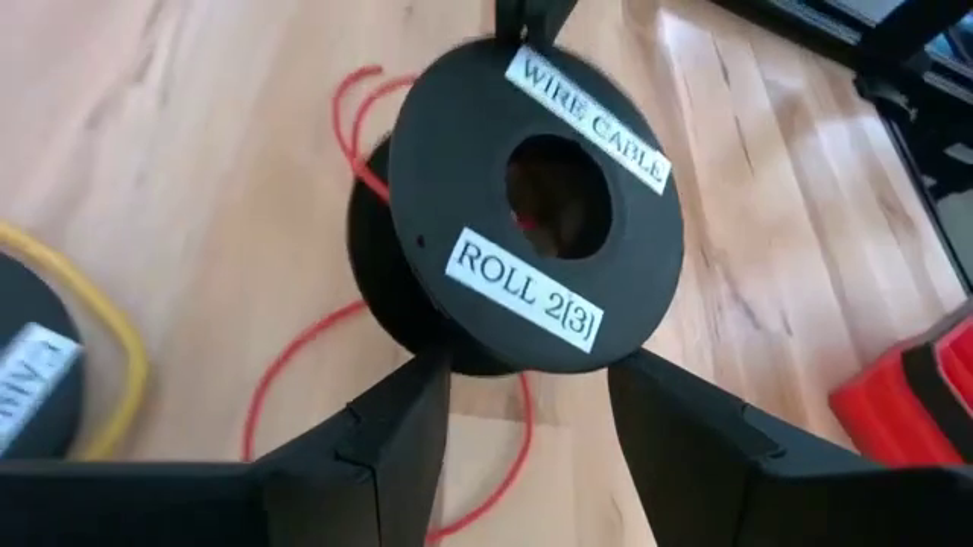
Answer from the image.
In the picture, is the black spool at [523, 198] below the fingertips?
No.

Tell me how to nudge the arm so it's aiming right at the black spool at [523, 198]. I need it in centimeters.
Left by 0.3cm; up by 3.5cm.

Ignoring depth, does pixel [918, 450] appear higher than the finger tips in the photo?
No.

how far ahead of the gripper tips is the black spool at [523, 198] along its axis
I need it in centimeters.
Approximately 1.3cm.

